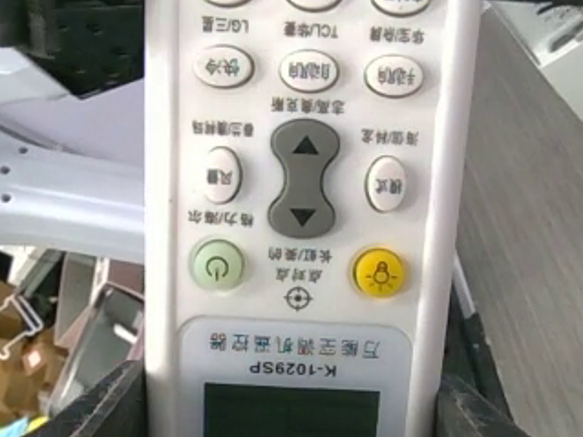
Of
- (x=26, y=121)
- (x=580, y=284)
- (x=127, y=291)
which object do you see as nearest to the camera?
(x=580, y=284)

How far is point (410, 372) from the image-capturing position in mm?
126

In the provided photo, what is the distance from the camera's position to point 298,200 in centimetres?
12.1

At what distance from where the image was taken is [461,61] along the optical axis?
0.12 meters

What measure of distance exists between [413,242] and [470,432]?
3.0cm

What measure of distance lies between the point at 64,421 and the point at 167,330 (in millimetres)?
24

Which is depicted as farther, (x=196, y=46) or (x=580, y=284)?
(x=580, y=284)

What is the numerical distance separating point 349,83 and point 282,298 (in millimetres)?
35

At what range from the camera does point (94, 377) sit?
3.093 feet

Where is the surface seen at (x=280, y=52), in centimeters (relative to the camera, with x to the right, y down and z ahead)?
(-0.2, -2.4, 11.8)

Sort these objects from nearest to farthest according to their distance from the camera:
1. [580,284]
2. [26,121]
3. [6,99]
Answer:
1. [6,99]
2. [580,284]
3. [26,121]

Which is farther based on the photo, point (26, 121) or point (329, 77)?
point (26, 121)

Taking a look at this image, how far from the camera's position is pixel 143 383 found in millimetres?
130

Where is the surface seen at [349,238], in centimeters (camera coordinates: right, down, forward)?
(0.9, 0.3, 12.3)

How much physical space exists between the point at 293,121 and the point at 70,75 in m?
0.25

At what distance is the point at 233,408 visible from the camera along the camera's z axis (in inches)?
5.04

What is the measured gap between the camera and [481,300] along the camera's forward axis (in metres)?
0.52

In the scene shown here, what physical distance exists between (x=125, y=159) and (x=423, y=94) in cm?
71.5

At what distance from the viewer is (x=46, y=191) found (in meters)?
0.47

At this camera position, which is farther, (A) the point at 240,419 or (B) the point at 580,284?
(B) the point at 580,284

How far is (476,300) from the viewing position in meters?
0.53

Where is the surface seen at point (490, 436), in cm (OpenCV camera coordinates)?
(2.7, 2.9, 10.3)

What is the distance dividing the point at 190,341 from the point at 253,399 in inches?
0.55
